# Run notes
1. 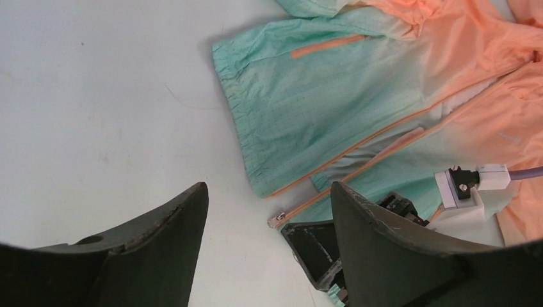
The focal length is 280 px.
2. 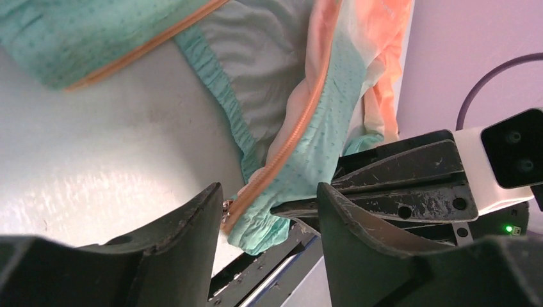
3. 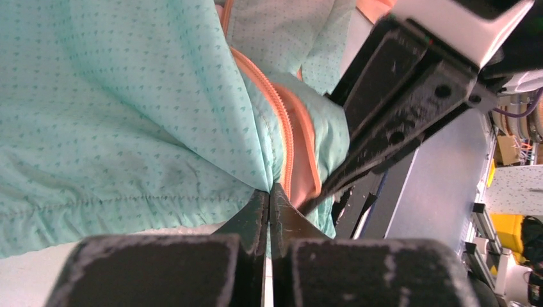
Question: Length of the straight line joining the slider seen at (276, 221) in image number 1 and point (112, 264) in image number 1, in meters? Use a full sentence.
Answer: The estimated distance from point (112, 264) in image number 1 to the slider seen at (276, 221) in image number 1 is 0.304 m.

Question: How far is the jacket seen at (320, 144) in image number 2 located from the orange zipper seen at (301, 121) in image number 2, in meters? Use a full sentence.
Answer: The 3D distance between the jacket seen at (320, 144) in image number 2 and the orange zipper seen at (301, 121) in image number 2 comes to 0.019 m.

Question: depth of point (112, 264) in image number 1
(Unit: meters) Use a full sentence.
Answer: The camera depth at point (112, 264) in image number 1 is 0.060 m.

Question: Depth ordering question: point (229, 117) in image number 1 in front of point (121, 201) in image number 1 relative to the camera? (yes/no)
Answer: no

